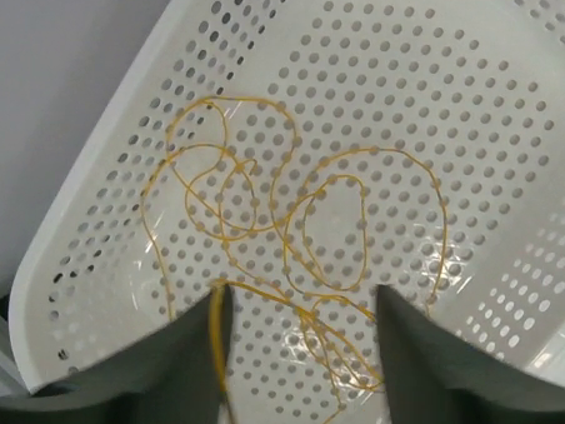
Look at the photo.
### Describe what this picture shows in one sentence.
A thin yellow-orange cord lies in loose loops in a white plastic basket full of small holes, with blurry dark gripper fingers at the bottom of the view.

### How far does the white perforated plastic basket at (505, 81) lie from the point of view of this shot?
Approximately 28.7 cm.

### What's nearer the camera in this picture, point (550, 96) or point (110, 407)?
Point (110, 407).

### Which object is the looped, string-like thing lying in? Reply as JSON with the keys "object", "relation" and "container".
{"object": "yellow-orange cord", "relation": "in", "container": "white perforated basket"}

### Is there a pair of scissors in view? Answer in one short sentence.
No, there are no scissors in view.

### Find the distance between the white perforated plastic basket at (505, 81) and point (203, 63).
Approximately 17.6 cm.

